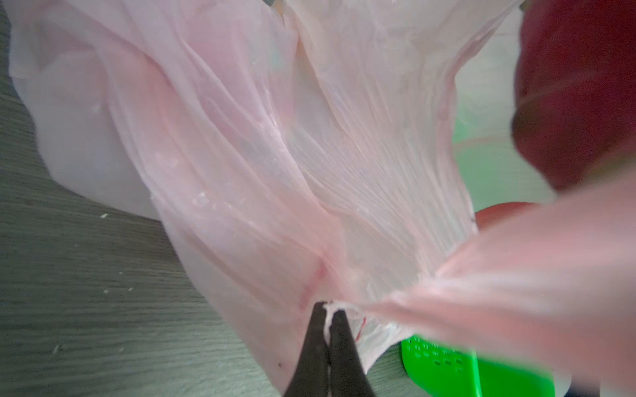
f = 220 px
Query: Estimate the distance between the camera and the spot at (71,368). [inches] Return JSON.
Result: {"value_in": 4.6}
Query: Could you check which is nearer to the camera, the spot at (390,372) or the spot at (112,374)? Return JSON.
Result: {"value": "spot at (112,374)"}
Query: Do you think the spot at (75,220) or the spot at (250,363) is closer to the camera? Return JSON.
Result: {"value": "spot at (75,220)"}
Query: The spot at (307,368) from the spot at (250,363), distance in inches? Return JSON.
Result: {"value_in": 5.5}
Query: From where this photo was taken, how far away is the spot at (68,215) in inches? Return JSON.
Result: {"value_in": 5.1}
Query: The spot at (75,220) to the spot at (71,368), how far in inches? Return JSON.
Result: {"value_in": 2.9}
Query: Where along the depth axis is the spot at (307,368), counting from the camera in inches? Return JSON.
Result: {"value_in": 2.5}
